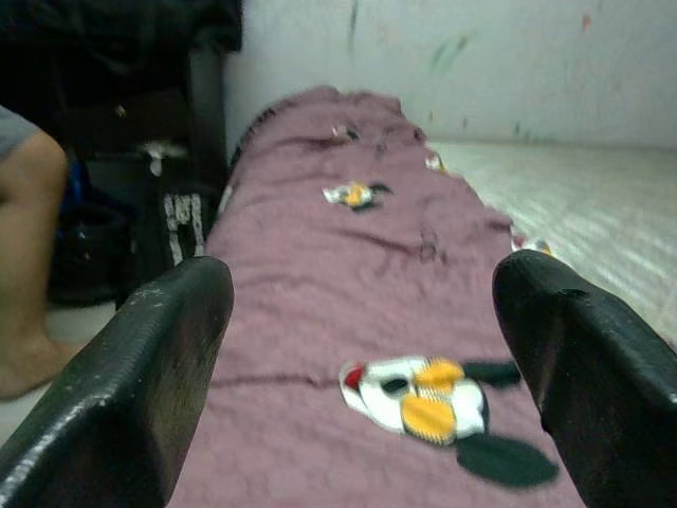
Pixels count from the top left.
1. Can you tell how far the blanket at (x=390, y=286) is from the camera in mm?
465mm
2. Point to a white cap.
No white cap in this image
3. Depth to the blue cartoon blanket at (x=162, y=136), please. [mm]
No blue cartoon blanket in view
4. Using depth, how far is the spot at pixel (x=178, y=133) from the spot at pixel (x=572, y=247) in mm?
875mm
